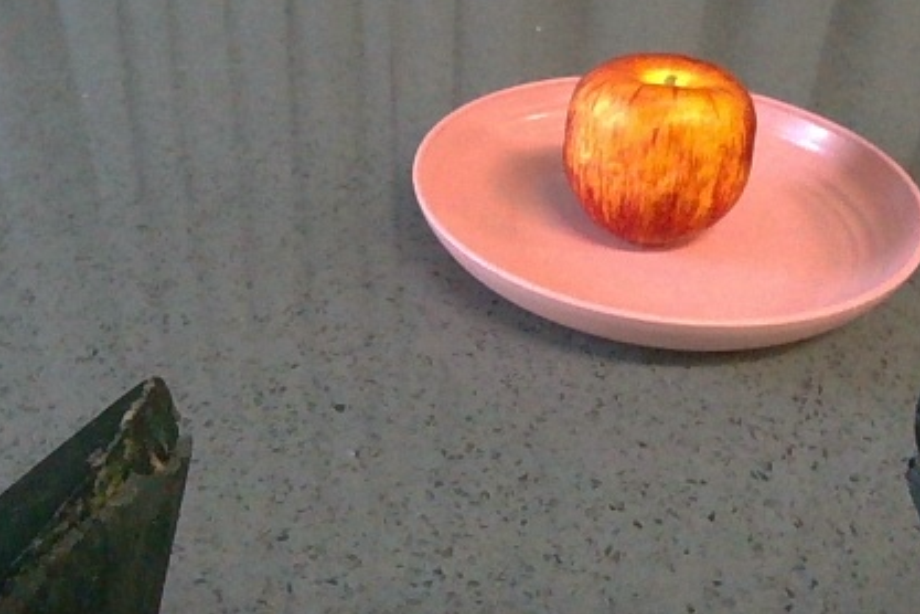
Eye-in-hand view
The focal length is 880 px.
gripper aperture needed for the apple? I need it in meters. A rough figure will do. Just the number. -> 0.07
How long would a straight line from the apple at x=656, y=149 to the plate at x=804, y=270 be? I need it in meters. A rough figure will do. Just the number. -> 0.08
